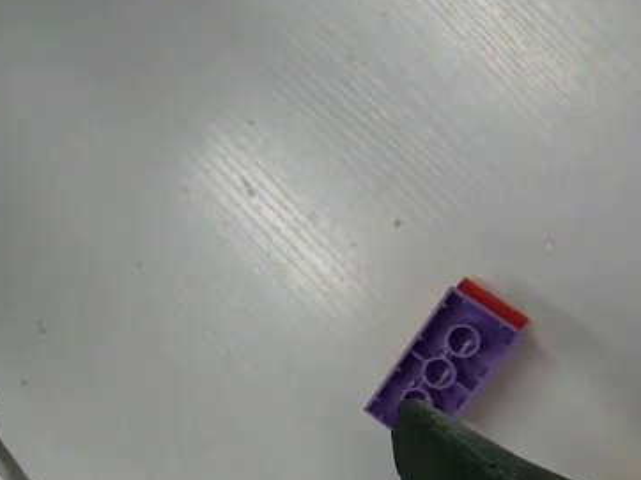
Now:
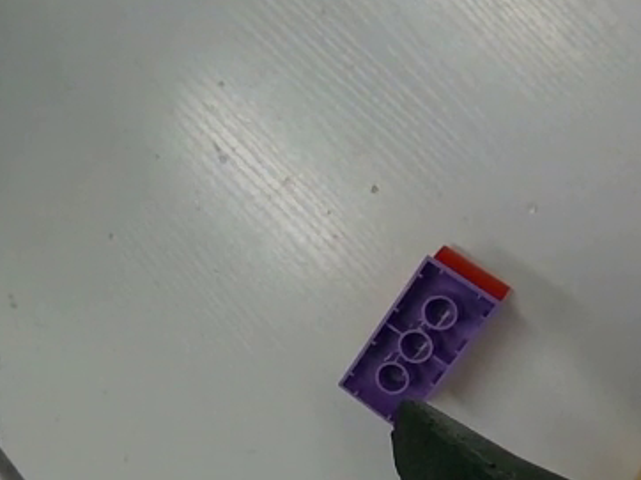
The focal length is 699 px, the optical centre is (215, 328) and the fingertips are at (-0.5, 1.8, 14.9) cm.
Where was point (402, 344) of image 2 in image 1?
[425, 371]
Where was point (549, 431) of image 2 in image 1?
[569, 456]
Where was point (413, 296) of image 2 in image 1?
[437, 325]
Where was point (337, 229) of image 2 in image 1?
[360, 261]
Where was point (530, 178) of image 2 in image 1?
[547, 214]
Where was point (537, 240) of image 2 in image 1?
[555, 273]
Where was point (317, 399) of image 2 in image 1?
[342, 426]
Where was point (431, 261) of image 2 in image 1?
[454, 291]
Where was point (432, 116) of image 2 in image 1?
[453, 155]
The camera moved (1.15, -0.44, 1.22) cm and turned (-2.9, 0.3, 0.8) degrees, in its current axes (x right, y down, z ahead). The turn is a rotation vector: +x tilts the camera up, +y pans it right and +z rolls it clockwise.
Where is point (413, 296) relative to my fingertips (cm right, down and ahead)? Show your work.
In image 1: (437, 325)
Lens distortion: small
With the camera's turn undone = (437, 325) rotated by (2.9, -0.3, -0.8) degrees = (433, 287)
Disparity in x = 433 - 413 = 20 px
Pixels from centre = 433 - 215 = 218 px
Depth = (focal length · move right - pixels from centre · move ahead) / disparity = (699 · 1.15 - 218 · 1.22) / 20 = (803.85 - 265.96) / 20 = 537.89 / 20 = 26.9 cm
Right of the camera = (x - centre x) · depth / focal length = (413 - 215) · 26.9 / 699 = 7.6 cm
Down from the camera = (y - centre y) · depth / focal length = (296 - 328) · 26.9 / 699 = -1.2 cm
From the fingertips = (right, down, depth) - fingertips = (7.6, -1.2, 26.9) - (-0.5, 1.8, 14.9) = (8.1, -3.0, 12.0) cm
Would the fingertips close on that exact spot? no
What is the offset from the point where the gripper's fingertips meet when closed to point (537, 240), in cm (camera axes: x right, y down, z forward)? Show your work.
In image 1: (555, 273)
Lens distortion: small, but the shift is too small to rely on once the turn is undone
Depth by eye ≈ 27.3 cm
Right of the camera = (x - centre x) · depth / focal length = (537 - 215) · 27.3 / 699 = 12.6 cm
Down from the camera = (y - centre y) · depth / focal length = (240 - 328) · 27.3 / 699 = -3.4 cm
From the fingertips = (right, down, depth) - fingertips = (12.6, -3.4, 27.3) - (-0.5, 1.8, 14.9) = (13.1, -5.2, 12.4) cm
Would the fingertips close on that exact spot? no
